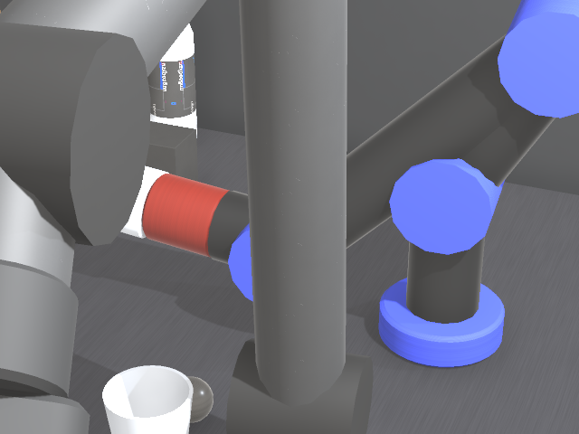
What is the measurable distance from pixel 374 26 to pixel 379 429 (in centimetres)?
57.2

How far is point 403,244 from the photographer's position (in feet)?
4.481

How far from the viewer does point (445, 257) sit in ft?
3.723

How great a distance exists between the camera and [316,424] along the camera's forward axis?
92.6 cm

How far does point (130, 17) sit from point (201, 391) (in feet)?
1.917

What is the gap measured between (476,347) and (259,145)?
428 mm

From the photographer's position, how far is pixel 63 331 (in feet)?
1.570

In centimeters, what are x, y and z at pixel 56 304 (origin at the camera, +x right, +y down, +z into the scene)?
(-8.8, 3.3, 47.6)

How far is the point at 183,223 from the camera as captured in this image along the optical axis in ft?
3.902

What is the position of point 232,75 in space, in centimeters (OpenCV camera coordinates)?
(-7.1, -17.9, 159.3)

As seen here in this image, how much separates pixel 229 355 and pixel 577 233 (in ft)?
1.441

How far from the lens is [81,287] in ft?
4.229

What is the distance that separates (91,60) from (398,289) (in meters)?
0.771

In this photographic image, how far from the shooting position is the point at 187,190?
3.934 ft

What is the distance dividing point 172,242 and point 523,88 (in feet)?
1.240

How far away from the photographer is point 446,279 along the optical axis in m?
1.146

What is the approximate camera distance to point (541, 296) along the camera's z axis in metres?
1.276

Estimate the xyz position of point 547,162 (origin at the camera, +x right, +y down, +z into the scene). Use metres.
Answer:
(0.303, -0.064, 1.483)
